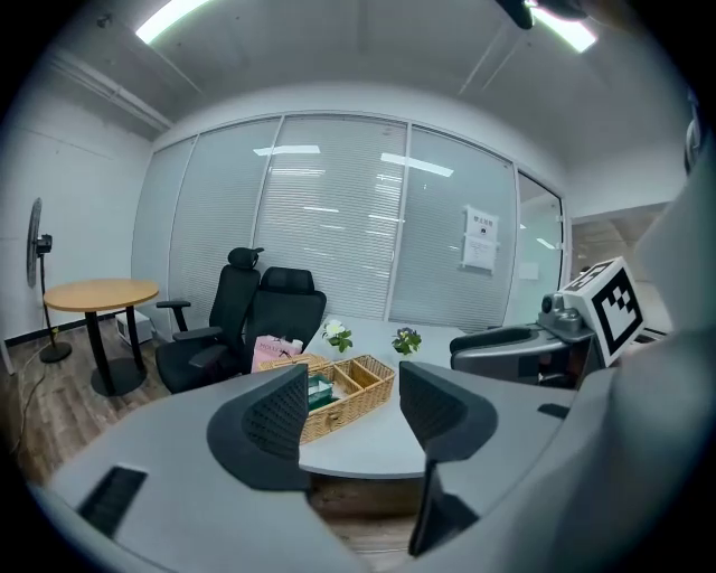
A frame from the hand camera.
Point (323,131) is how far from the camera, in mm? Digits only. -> 1087
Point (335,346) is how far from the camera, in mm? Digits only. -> 580
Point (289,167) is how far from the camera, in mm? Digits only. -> 1109
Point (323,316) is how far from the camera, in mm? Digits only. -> 1166
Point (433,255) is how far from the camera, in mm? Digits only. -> 1166
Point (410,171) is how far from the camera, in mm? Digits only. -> 1115
